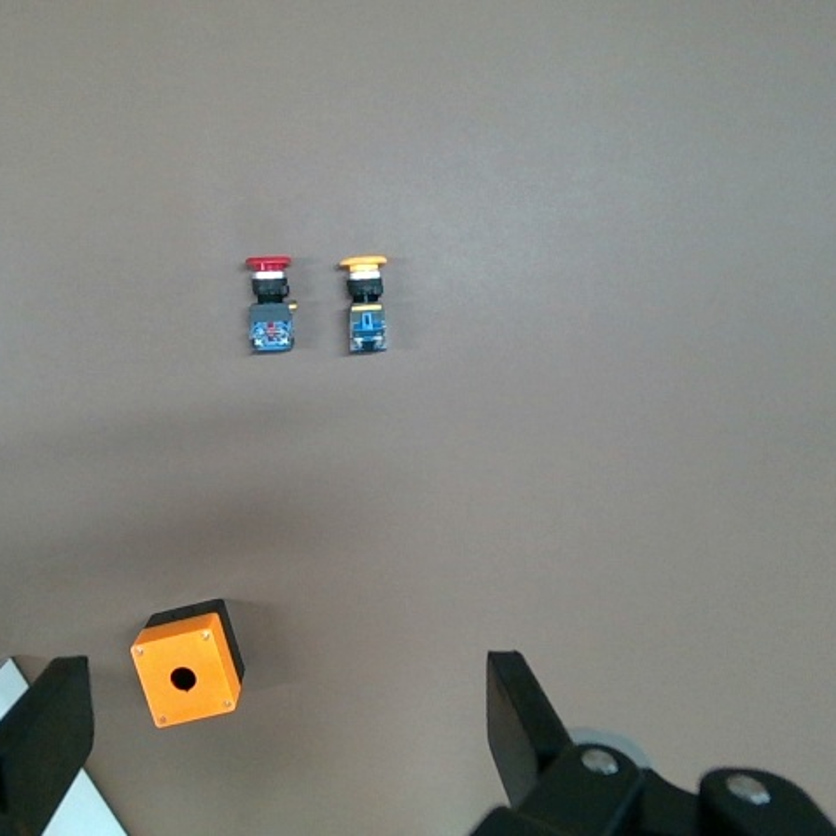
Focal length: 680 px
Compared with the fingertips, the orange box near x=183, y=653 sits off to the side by 0.11 m left.
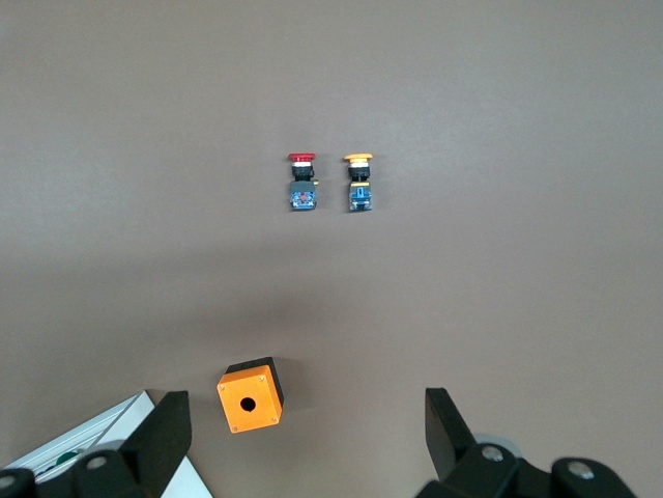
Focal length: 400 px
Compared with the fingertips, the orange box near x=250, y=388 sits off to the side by 0.10 m left.
